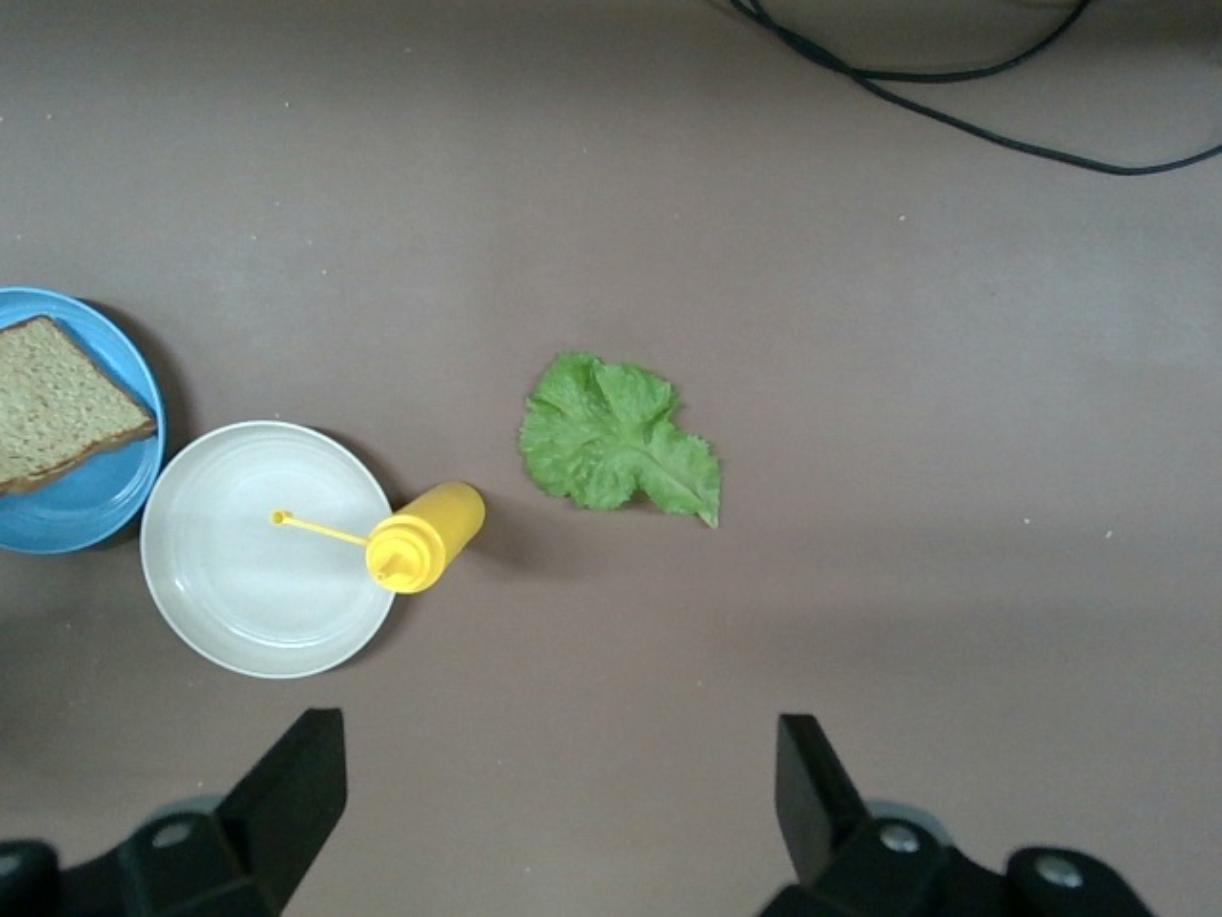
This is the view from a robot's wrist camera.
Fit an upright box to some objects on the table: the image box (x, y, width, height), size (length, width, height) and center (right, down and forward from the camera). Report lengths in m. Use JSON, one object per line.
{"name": "yellow squeeze bottle", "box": [365, 481, 120, 113], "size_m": [0.046, 0.044, 0.155], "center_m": [-0.115, 0.045, 0.496]}
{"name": "green lettuce leaf", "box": [519, 352, 203, 175], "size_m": [0.154, 0.107, 0.025], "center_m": [0.011, -0.015, 0.552]}

